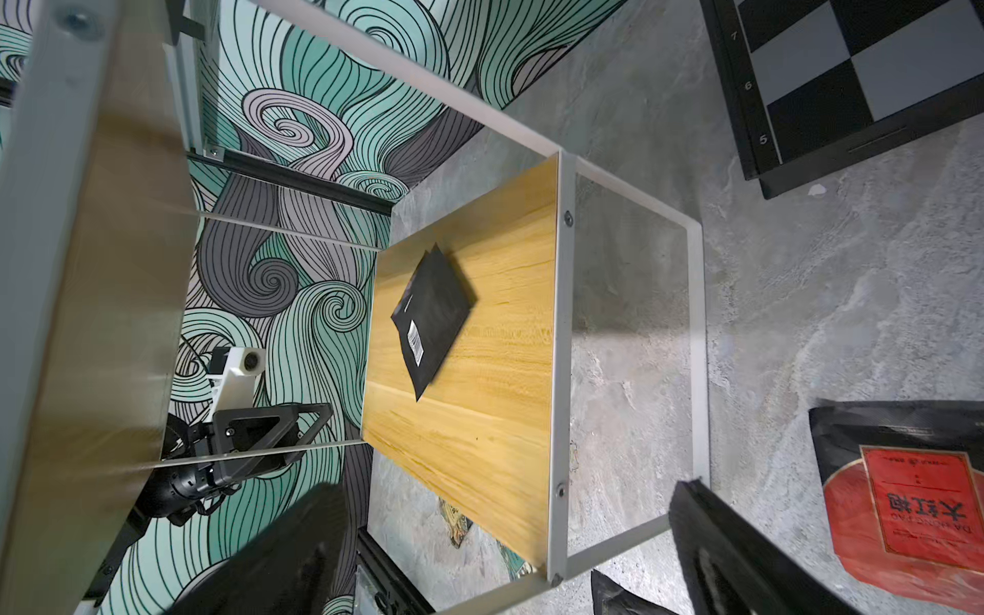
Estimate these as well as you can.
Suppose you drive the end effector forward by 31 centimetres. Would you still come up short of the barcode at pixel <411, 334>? no
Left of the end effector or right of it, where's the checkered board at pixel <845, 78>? right
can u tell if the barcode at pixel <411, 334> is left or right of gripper left
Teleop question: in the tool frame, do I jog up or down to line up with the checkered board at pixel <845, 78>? up
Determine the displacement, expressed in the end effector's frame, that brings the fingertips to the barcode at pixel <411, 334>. left 0.074 metres, then down 0.058 metres, then forward 0.177 metres
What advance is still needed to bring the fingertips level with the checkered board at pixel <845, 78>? 0.159 metres
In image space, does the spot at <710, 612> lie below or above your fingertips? below
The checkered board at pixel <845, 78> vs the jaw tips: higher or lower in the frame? higher
